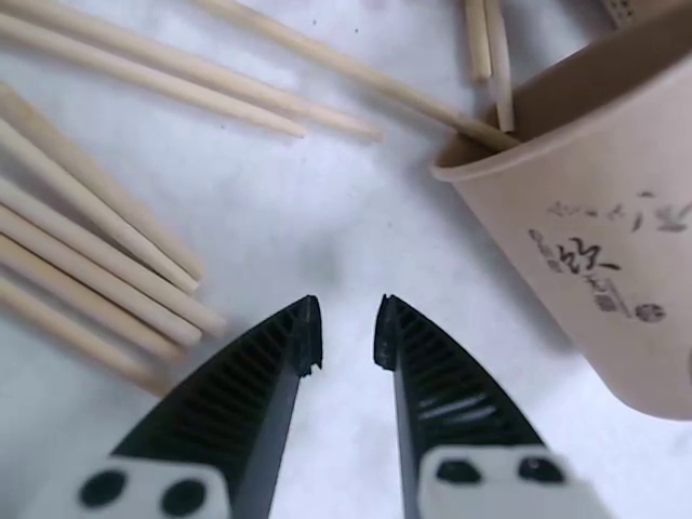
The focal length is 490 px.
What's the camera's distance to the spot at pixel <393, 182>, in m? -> I'd say 0.160 metres.
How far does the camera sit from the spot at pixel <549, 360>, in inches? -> Roughly 6.9 inches from the viewpoint.
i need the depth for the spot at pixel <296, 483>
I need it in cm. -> About 14.6 centimetres.
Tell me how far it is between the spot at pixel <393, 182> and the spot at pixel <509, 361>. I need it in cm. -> Roughly 7.5 centimetres.
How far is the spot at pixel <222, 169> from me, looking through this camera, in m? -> It's roughly 0.147 metres from the lens.
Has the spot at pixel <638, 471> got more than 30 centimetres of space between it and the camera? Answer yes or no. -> No.
